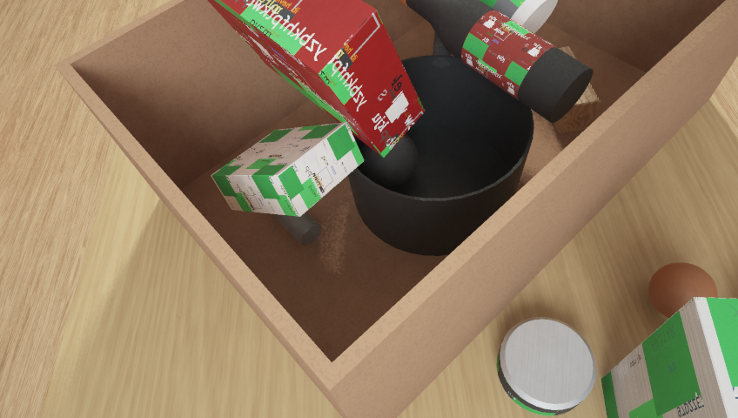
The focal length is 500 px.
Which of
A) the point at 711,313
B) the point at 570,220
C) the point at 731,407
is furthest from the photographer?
the point at 570,220

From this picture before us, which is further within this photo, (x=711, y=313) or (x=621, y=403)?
(x=621, y=403)

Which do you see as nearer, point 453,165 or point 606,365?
point 606,365

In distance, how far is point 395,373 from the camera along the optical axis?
363mm

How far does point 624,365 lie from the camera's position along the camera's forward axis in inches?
16.49

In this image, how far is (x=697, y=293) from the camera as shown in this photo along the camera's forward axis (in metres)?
0.457

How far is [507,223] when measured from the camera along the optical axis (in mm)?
327

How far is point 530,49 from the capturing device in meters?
0.475

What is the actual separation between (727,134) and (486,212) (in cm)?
35.4

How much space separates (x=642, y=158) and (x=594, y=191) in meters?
0.128

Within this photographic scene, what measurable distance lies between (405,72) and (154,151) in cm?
32.4

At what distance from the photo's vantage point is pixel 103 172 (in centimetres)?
187.7

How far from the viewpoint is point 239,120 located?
25.38 inches

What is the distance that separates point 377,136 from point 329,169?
2.11 inches

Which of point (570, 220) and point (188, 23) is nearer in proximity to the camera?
point (570, 220)

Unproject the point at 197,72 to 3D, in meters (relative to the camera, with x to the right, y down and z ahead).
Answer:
(-0.192, -0.152, 0.558)

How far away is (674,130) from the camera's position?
0.595 meters

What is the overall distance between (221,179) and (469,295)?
265 millimetres

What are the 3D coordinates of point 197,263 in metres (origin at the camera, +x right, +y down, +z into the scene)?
(-0.201, 0.064, 0.587)

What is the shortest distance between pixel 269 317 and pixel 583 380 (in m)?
0.299

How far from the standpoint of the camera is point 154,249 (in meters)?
0.604

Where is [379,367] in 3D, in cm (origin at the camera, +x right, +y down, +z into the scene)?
(0.6, 10.1, 32.1)

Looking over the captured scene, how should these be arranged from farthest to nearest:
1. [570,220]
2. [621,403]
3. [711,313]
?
[570,220] > [621,403] > [711,313]
